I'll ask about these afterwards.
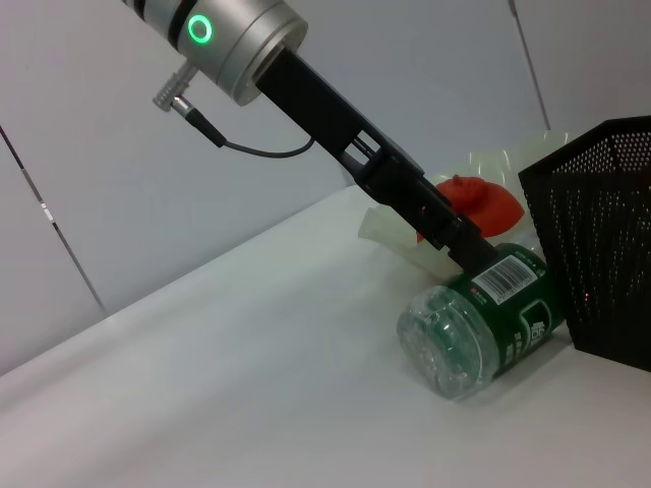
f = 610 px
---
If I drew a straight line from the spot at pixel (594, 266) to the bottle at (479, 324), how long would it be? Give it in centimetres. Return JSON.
{"answer_cm": 6.3}
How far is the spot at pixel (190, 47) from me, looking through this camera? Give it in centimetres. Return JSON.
{"answer_cm": 31.6}
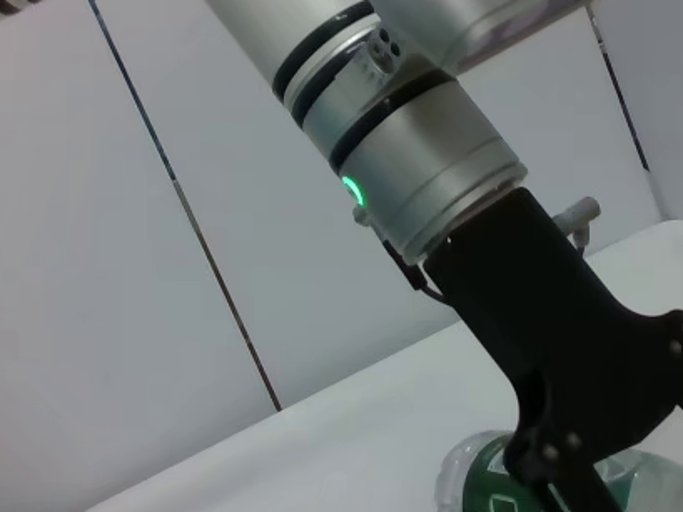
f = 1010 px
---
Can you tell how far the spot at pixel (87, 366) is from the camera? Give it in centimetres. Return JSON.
{"answer_cm": 84.6}
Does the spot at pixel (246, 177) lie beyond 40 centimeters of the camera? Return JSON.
{"answer": true}
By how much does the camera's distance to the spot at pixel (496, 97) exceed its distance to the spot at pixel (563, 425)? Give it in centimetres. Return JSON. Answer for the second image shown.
{"answer_cm": 57.6}
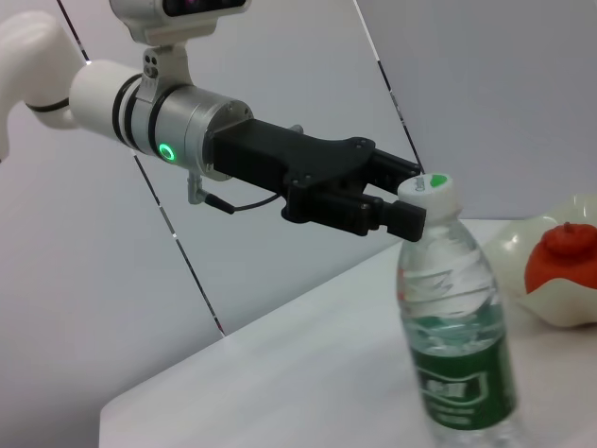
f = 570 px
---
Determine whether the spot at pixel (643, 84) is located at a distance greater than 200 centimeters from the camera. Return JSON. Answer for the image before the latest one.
{"answer": false}
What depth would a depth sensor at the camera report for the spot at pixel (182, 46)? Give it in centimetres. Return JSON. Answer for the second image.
{"answer_cm": 84.1}
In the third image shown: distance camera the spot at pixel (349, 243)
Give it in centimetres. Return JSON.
{"answer_cm": 91.2}
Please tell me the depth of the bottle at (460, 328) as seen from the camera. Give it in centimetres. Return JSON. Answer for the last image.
{"answer_cm": 33.0}
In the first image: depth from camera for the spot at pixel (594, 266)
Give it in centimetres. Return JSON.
{"answer_cm": 29.8}
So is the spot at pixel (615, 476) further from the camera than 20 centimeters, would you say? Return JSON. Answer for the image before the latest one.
{"answer": true}
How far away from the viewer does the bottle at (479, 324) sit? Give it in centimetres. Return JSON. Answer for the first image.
{"answer_cm": 32.4}
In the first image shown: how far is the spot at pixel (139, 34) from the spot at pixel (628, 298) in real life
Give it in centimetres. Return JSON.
{"answer_cm": 70.9}
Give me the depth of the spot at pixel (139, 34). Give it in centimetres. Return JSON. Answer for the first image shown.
{"answer_cm": 80.5}
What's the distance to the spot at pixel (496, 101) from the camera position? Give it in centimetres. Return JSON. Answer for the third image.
{"answer_cm": 71.6}
